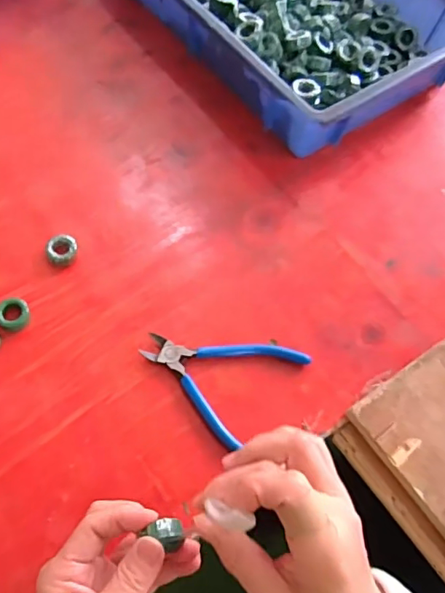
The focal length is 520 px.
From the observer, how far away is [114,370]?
0.47m

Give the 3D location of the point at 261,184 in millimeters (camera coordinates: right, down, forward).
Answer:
(40, -124, 587)

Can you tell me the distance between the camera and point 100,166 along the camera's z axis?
1.875 feet

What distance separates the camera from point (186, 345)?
480 mm

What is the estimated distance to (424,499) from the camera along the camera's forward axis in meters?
0.45

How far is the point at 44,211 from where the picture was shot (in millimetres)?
536

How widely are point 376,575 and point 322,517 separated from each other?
99mm

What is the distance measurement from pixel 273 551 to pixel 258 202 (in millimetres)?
372

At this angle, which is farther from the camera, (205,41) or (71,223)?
(205,41)

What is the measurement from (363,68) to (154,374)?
1.419ft

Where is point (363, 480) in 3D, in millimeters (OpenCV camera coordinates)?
(121, 163, 476)

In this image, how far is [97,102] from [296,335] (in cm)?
37.0

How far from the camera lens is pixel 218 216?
564mm

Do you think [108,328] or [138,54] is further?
[138,54]

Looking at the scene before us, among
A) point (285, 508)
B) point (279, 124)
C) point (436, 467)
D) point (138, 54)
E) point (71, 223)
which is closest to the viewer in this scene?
point (285, 508)

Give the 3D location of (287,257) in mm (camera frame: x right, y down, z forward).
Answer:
(64, -41, 551)

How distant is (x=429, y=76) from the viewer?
0.65m

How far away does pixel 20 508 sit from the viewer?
15.97 inches

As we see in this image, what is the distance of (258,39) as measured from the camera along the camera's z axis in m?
0.58

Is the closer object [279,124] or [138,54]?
[279,124]

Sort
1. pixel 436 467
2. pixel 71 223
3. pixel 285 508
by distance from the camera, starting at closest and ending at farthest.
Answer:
pixel 285 508, pixel 436 467, pixel 71 223

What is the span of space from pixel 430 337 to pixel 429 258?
0.09 metres

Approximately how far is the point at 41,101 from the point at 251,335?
387mm
